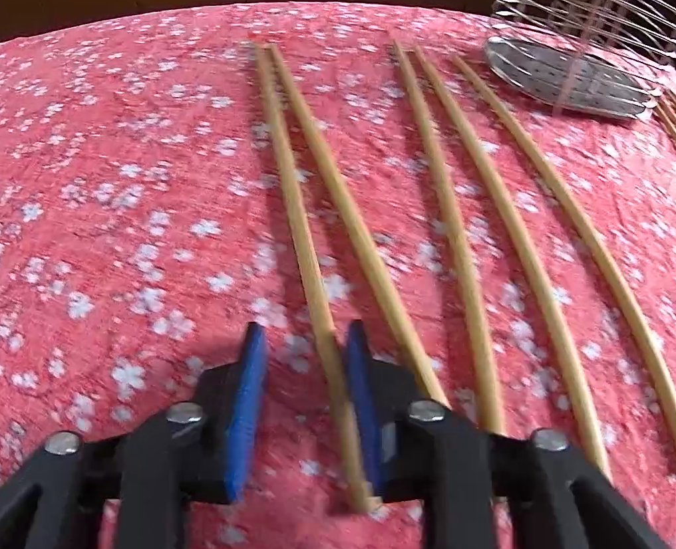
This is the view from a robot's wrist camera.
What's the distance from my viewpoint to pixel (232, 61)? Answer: Approximately 8.8 in
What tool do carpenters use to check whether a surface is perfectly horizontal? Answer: A spirit level.
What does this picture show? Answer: It shows a black and blue gripper over thin wooden sticks spread out on a red floral cloth, with a wire metal holder in the corner.
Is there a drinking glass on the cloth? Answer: No, there is no drinking glass in view.
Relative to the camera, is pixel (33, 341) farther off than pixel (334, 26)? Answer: No
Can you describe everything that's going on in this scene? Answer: Several long, thin wooden sticks that look like chopsticks are laid out on a pinkish-red cloth with small white flowers. A black gripper with blue pads on its fingers reaches in from the bottom, with one stick between its fingers. A wire metal holder stands in the upper right corner.
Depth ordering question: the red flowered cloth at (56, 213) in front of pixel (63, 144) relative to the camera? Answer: Yes
